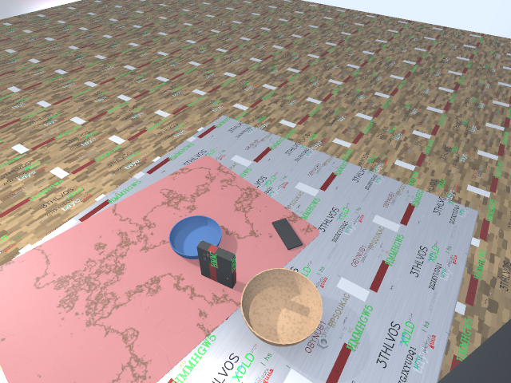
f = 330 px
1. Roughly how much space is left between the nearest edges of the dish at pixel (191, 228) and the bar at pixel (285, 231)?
10 cm.
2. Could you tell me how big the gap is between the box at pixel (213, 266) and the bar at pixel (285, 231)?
11 cm.
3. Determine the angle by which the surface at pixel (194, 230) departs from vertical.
90 deg.
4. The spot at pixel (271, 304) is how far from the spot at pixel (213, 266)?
10 cm.
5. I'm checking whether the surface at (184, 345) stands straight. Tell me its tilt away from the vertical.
90 deg.
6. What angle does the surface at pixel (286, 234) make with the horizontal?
0 deg.
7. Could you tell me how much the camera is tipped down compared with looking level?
43 deg.
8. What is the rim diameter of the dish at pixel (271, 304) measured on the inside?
11 cm.
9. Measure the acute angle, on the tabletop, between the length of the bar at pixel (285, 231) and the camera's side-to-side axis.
67 deg.
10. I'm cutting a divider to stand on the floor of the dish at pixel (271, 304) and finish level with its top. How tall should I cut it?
3 cm.
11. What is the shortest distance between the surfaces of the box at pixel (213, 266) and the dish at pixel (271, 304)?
3 cm.
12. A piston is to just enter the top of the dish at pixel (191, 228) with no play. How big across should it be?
9 cm.
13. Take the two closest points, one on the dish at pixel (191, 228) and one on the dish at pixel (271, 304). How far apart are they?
10 cm.
